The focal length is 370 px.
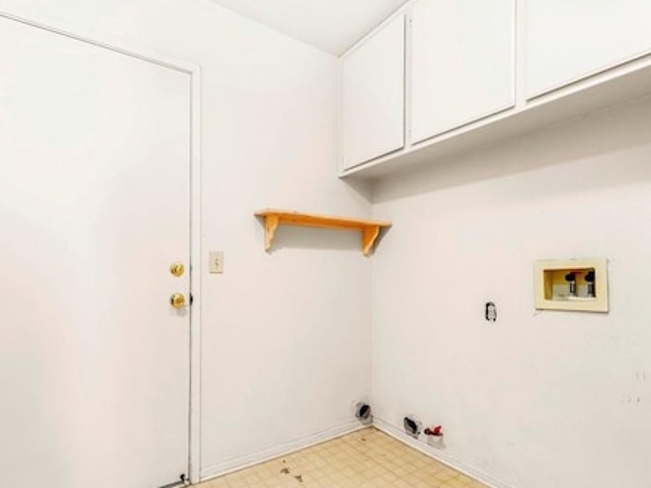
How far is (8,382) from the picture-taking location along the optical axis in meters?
1.27

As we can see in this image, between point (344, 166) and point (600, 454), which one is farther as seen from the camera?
point (344, 166)

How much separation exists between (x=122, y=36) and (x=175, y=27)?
0.25m

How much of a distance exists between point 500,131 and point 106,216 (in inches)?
66.4

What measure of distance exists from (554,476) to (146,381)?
175 centimetres

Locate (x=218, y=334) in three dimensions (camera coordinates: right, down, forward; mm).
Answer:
(-531, 449, 1766)

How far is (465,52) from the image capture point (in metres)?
1.61

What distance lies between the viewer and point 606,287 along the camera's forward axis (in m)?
1.38

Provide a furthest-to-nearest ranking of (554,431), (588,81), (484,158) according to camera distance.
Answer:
(484,158) → (554,431) → (588,81)

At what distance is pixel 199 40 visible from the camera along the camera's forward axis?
1827 mm

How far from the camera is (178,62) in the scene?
1.74 metres

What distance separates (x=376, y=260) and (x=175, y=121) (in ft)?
4.52

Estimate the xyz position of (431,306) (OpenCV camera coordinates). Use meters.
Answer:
(0.57, 0.35, 2.01)

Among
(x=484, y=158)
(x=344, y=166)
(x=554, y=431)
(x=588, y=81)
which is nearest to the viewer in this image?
(x=588, y=81)

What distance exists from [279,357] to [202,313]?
0.51 m

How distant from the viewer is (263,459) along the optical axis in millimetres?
1848

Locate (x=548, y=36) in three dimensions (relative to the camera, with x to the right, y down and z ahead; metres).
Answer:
(0.75, -0.69, 1.34)

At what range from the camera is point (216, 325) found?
176cm

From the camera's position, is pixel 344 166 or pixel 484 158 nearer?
pixel 484 158

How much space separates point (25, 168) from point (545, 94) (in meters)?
1.89

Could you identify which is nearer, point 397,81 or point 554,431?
point 554,431

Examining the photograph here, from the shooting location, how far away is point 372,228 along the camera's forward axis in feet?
7.52
